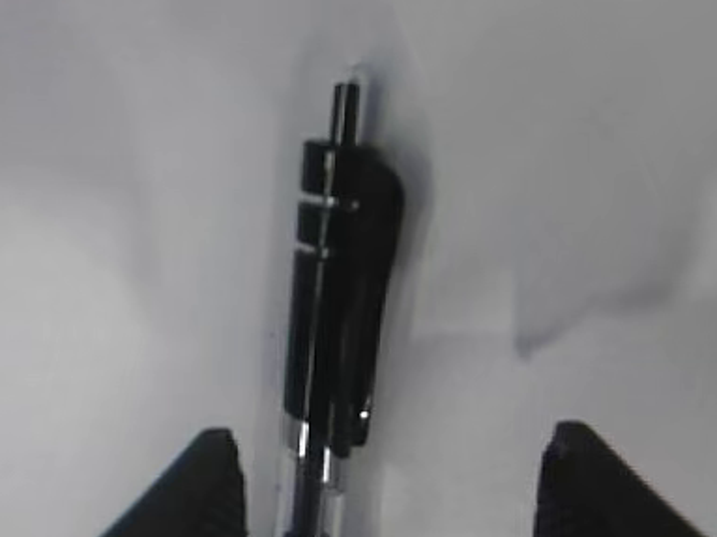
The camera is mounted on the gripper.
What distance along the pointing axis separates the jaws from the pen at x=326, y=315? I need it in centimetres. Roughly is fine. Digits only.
2

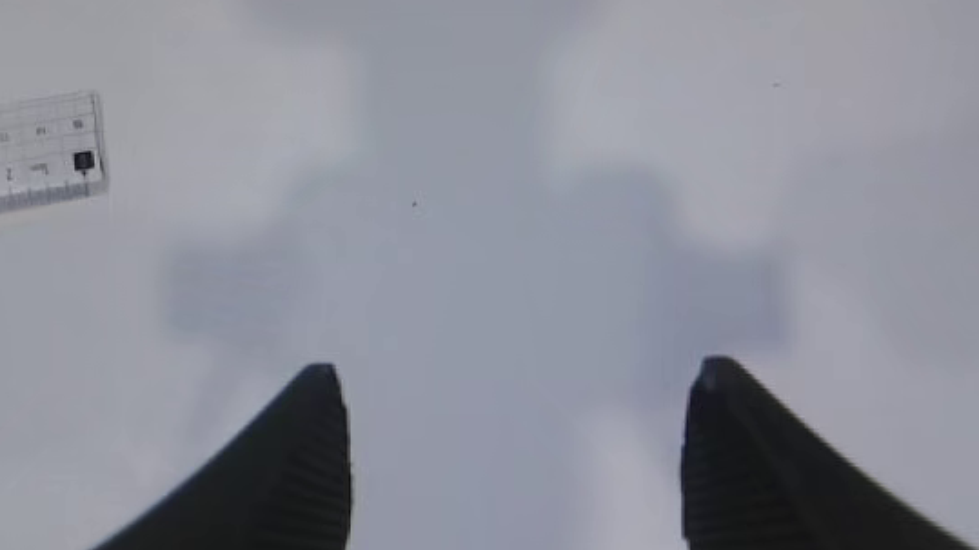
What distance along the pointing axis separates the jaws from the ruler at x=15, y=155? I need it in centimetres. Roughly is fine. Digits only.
14

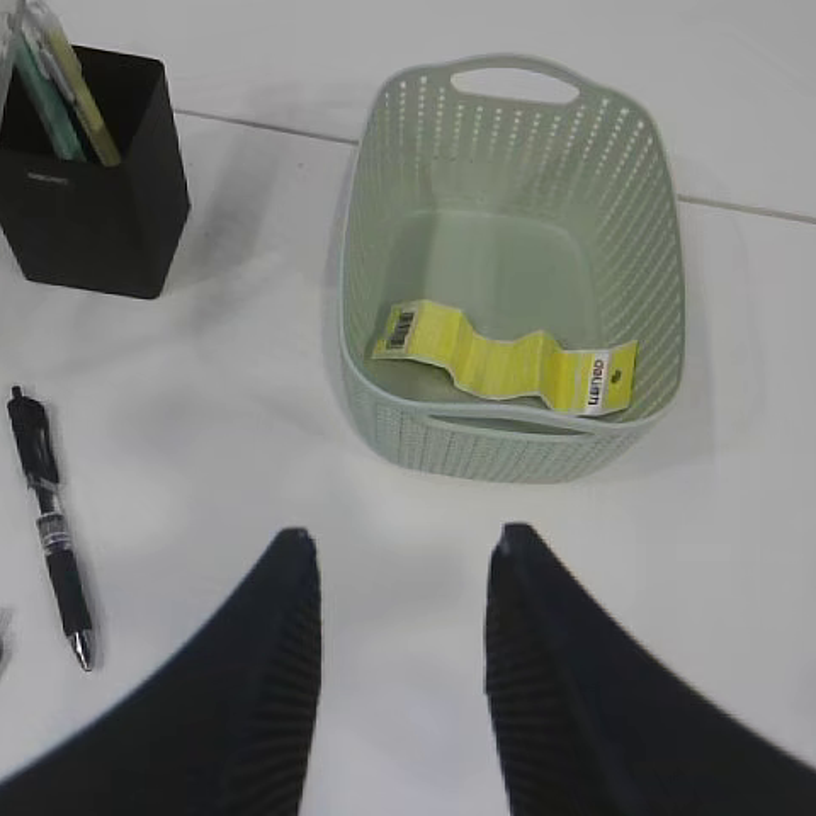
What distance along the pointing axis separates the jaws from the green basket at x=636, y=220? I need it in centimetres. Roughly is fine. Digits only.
33

